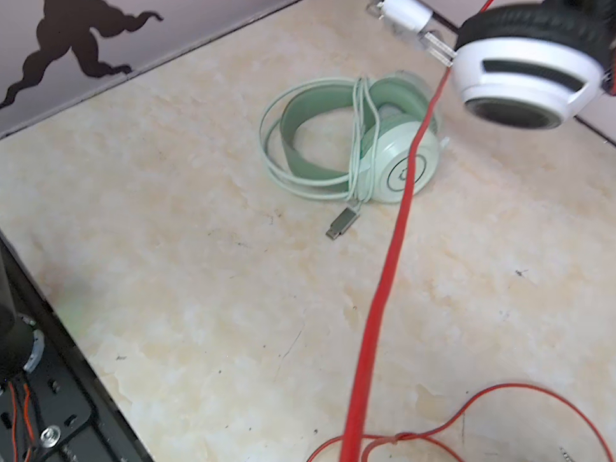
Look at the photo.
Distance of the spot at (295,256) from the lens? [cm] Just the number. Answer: 48.9
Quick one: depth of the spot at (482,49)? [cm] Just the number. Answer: 28.0
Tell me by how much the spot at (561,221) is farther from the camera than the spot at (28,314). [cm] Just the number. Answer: 10.4
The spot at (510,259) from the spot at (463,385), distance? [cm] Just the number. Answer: 16.7
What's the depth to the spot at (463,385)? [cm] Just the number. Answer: 42.3
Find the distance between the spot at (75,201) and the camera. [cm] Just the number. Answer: 50.9
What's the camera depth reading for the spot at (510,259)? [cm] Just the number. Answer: 50.5
